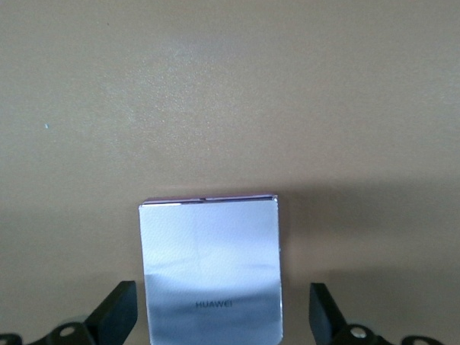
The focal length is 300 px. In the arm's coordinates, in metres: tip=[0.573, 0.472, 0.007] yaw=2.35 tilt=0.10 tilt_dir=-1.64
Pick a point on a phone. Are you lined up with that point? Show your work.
Phone: at (211, 273)
Going straight down, the gripper lands at: (226, 290)
Gap right in the picture ≈ -0.007 m
Gap up in the picture ≈ 0.011 m
Picture right, in the arm's axes = (cos(yaw), sin(yaw)) = (cos(2.35), sin(2.35)) = (-0.703, 0.711)
Picture up, in the arm's axes = (-sin(yaw), cos(yaw)) = (-0.711, -0.703)
Move = gap right × picture right + gap up × picture up = -0.007 × (-0.703, 0.711) + 0.011 × (-0.711, -0.703) = (-0.003, -0.013) m
New position = tip + move = (0.573, 0.472) + (-0.003, -0.013) = (0.570, 0.459) m
Distance to move = √((-0.003)² + (-0.013)²) = 0.013 m
Lined up (within 0.02 m)? 0.013 < 0.02, so yes
